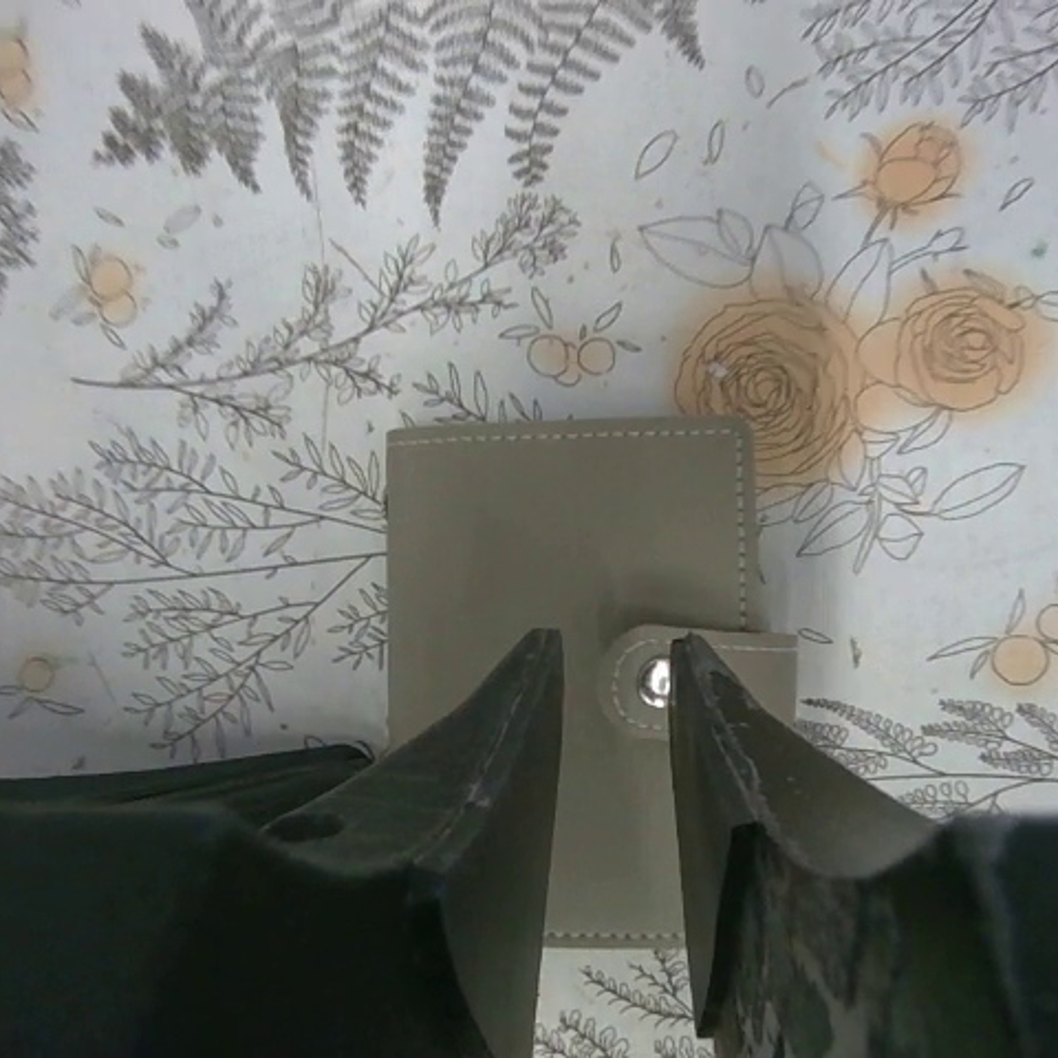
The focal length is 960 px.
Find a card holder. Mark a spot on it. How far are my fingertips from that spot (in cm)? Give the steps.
Where the fingertips would meet: pixel (614, 657), depth ≈ 14.9 cm
Card holder: pixel (567, 523), depth ≈ 19.2 cm
Ahead = object depth - fingertip depth = 19.2 - 14.9 = 4.3 cm
Right of the fingertips ≈ -1.0 cm
Down from the fingertips ≈ -2.2 cm
Total distance = √(ahead² + right² + down²) = √(4.3² + (-1.0)² + (-2.2)²) = 4.9 cm
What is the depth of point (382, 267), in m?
0.21
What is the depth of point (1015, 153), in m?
0.20
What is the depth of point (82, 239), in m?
0.22
